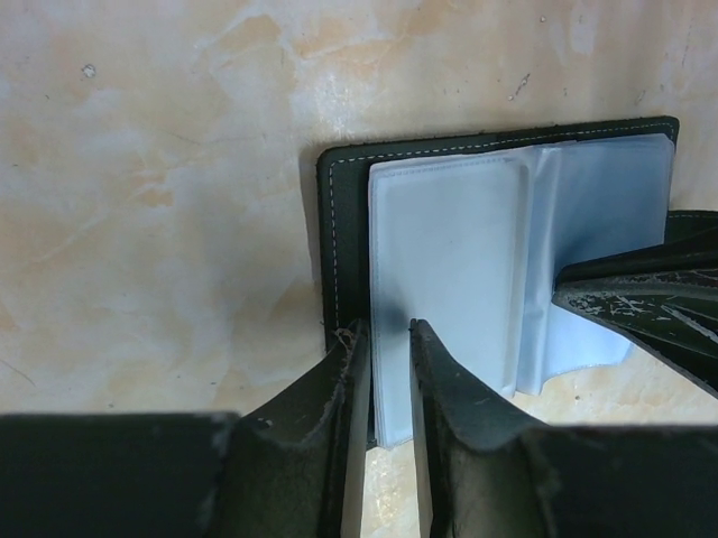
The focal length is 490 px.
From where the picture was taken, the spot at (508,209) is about 16 cm away.
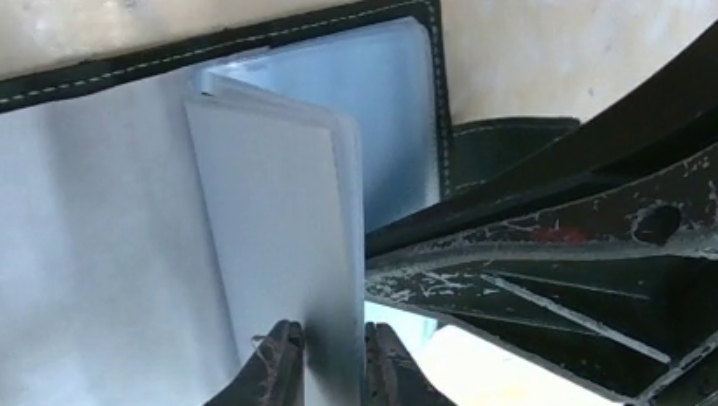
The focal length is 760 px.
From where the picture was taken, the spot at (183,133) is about 17 cm away.
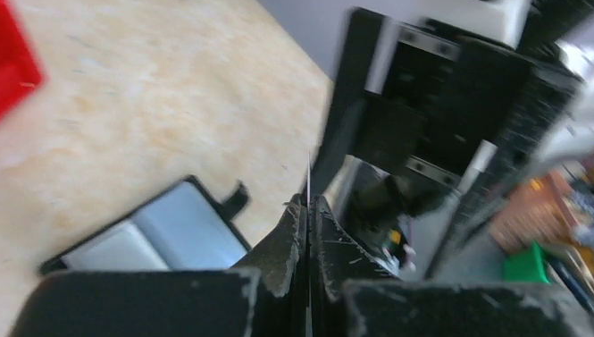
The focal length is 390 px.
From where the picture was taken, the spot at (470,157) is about 23 cm away.
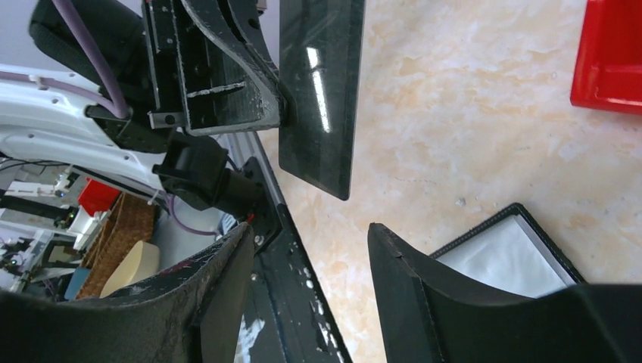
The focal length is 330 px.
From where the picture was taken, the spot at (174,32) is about 19 cm away.
